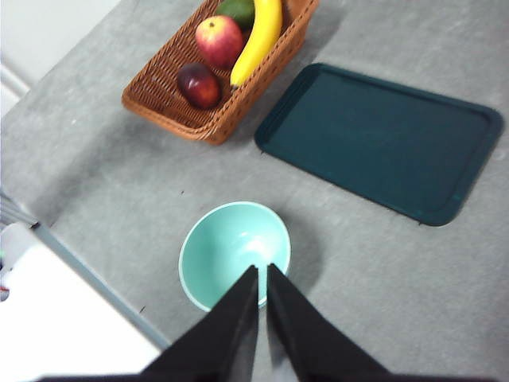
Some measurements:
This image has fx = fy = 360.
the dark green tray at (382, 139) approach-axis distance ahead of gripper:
32.0 cm.
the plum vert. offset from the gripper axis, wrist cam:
2.7 cm up.
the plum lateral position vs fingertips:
8.6 cm to the left.
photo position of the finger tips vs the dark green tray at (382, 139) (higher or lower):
Lower.
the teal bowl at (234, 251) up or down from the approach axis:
Down.
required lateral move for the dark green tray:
Right.
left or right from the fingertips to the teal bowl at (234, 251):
Left.
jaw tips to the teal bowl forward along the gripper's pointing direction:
26.2 cm.
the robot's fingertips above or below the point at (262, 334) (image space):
Above.
